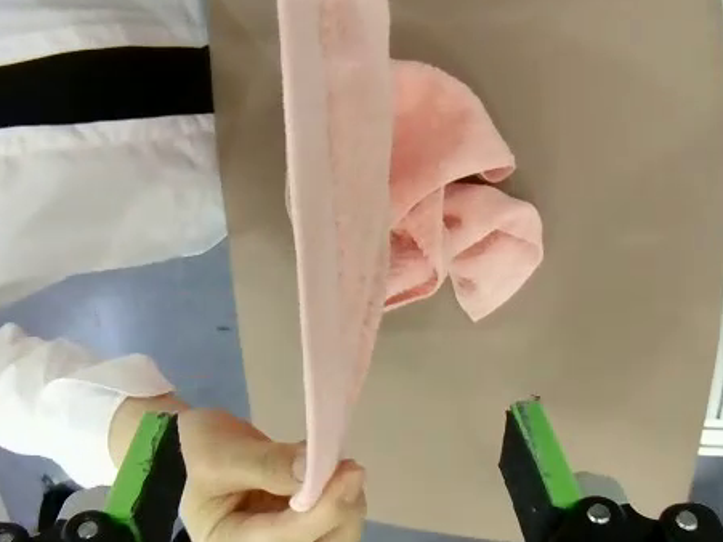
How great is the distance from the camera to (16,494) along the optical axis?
2876 mm

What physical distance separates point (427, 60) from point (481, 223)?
187mm

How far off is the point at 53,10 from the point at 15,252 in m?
0.245

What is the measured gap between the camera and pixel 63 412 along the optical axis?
373 millimetres

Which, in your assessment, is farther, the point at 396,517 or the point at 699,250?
the point at 396,517

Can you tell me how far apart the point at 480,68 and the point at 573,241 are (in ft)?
0.672

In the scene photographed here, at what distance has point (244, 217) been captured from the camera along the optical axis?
0.721 meters

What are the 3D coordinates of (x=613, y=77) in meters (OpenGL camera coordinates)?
(0.253, 0.192, -0.524)

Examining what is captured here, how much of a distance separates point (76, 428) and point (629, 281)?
0.534 m

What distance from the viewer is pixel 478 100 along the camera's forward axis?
54.8cm

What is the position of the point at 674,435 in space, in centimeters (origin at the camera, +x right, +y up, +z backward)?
(36.4, -19.2, -59.1)

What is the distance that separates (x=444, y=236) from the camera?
546 mm

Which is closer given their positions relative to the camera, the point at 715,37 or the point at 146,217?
the point at 715,37

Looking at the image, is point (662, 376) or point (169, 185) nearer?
point (662, 376)

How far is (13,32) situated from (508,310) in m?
0.586

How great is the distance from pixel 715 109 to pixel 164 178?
0.605m

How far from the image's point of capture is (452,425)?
69.1cm

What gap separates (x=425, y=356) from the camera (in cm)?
68.1

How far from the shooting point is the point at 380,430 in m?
0.730

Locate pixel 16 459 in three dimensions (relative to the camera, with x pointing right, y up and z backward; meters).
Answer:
(-1.924, -1.070, -2.748)

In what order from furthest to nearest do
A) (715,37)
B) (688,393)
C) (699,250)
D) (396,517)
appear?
(396,517) > (688,393) > (699,250) > (715,37)

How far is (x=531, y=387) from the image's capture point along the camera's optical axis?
0.642m

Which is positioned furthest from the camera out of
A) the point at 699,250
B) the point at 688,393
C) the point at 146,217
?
the point at 146,217
